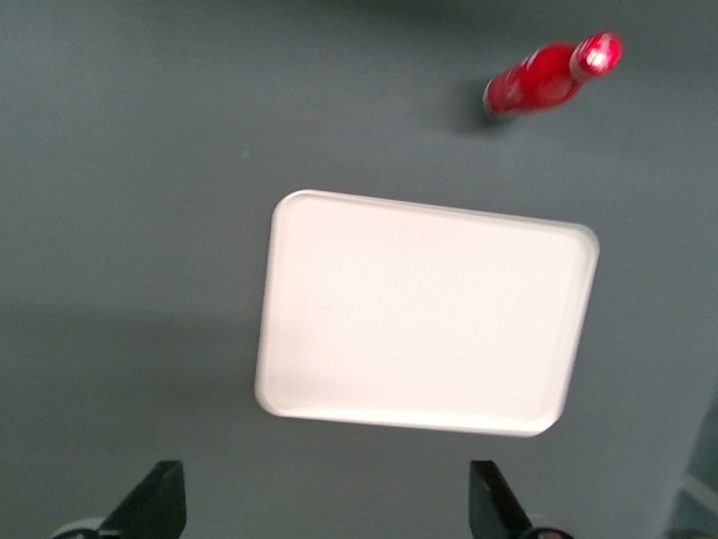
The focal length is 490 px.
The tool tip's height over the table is 402mm.
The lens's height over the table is 542mm.
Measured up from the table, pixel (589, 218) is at 0mm.
